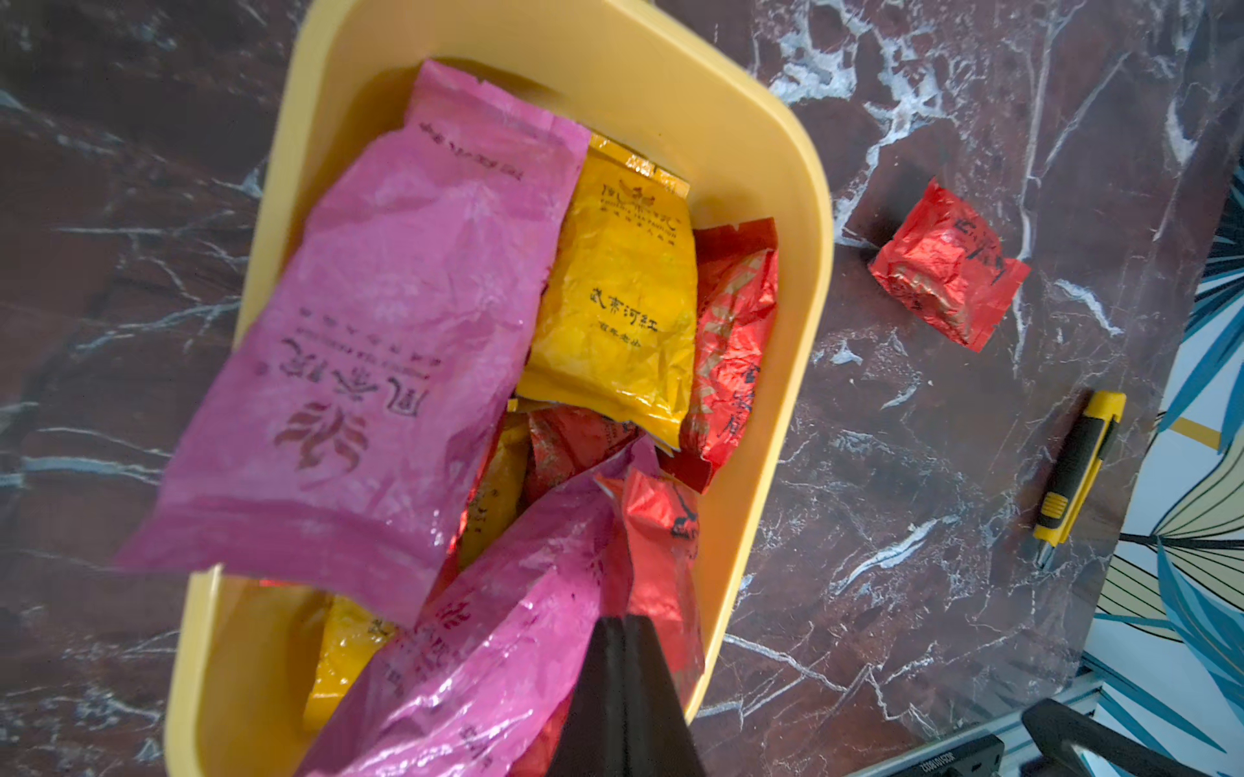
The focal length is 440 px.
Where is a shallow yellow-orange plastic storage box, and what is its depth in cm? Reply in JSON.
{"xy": [602, 60], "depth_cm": 13.3}
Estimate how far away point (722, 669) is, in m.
0.269
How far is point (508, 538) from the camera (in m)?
0.141
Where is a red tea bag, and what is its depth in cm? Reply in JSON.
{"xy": [939, 268], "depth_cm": 23.9}
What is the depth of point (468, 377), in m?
0.098
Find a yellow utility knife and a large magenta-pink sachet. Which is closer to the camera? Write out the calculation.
Yellow utility knife: at (1086, 446), depth ≈ 37.0 cm
Large magenta-pink sachet: at (321, 471), depth ≈ 8.6 cm
Depths: 8.6 < 37.0
Answer: large magenta-pink sachet
